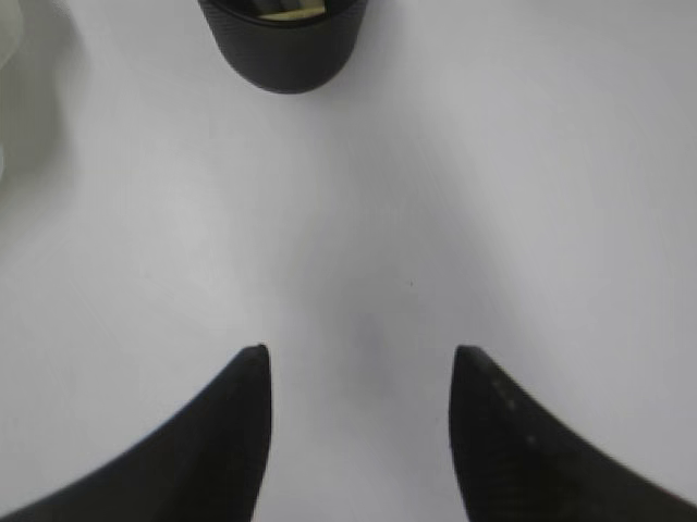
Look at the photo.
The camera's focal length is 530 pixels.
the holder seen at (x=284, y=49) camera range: 229 millimetres
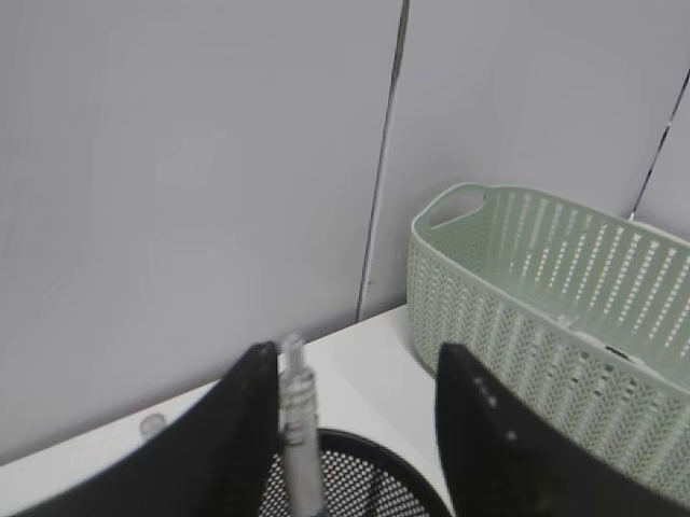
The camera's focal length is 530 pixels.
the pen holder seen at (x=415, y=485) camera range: 164 millimetres
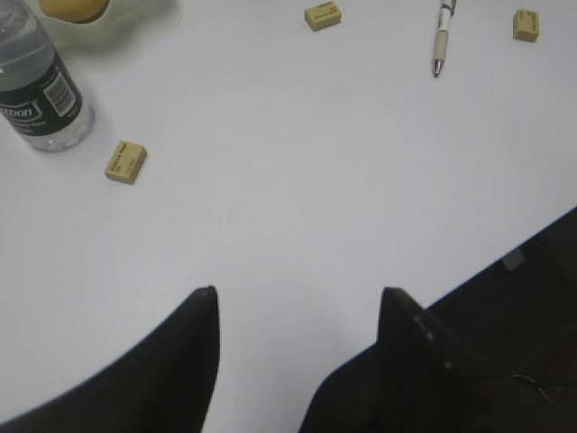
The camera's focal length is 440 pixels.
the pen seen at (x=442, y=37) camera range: 446 millimetres
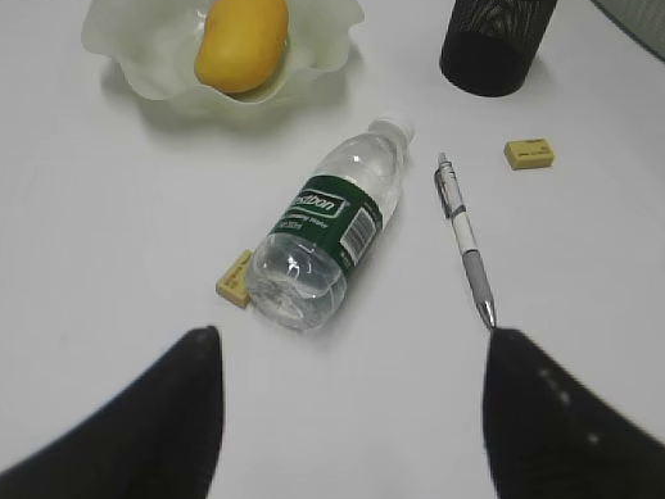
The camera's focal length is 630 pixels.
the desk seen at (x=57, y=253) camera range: 409 millimetres
